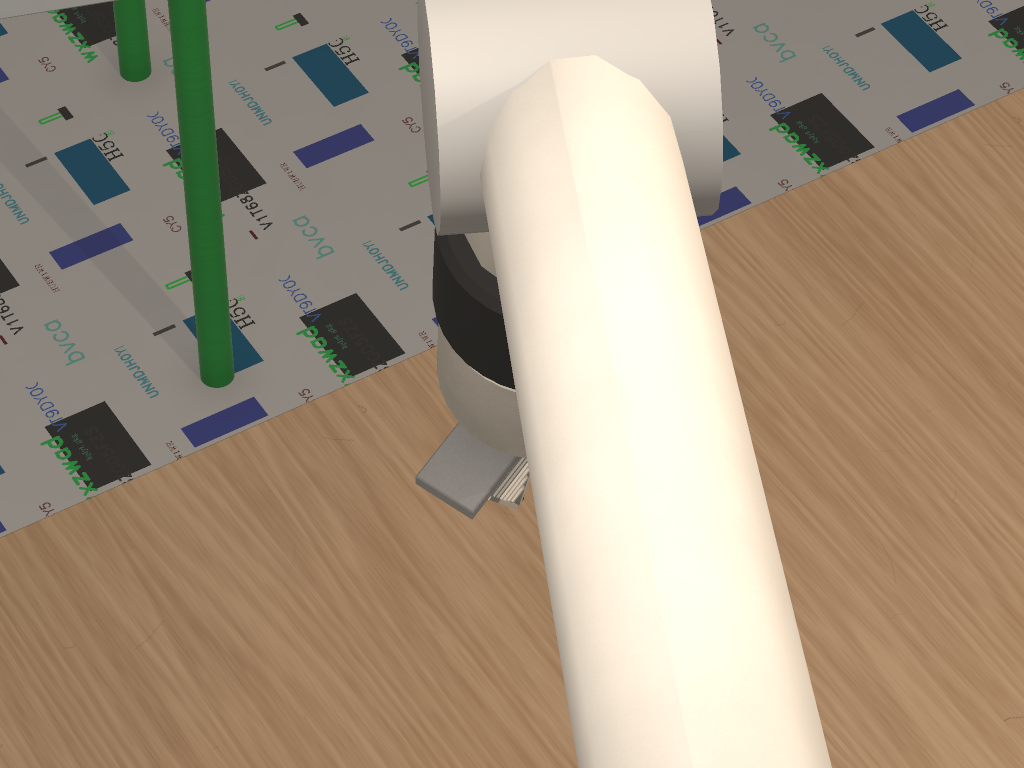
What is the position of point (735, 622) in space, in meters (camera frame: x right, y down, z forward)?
(0.052, 0.056, 0.892)

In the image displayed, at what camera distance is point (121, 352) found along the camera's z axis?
123.99 inches

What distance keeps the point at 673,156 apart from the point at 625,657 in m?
0.224

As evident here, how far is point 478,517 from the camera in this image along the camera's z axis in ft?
5.884

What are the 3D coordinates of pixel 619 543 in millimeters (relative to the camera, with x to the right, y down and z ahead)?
(26, 38, 919)

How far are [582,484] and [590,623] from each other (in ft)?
0.157

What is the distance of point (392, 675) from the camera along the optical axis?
68.07 inches

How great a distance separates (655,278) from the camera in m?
1.004

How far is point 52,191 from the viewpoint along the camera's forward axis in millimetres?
3279

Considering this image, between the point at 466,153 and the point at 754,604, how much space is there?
0.234 metres

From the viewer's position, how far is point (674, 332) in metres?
0.986

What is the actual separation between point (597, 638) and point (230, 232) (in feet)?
7.761

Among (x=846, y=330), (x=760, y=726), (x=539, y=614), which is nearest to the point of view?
(x=760, y=726)

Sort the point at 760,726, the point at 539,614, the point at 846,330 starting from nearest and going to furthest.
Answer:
the point at 760,726, the point at 539,614, the point at 846,330

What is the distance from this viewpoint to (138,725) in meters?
1.709

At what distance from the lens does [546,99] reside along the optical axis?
1.077 meters

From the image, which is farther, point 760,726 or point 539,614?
point 539,614

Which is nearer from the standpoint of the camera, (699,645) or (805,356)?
(699,645)

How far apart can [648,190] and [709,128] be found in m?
0.061

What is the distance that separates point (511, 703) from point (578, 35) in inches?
26.40

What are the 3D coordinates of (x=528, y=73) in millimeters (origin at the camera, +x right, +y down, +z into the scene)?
(5, -88, 1089)

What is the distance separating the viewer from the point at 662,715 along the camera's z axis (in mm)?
867

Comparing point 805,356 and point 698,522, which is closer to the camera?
point 698,522
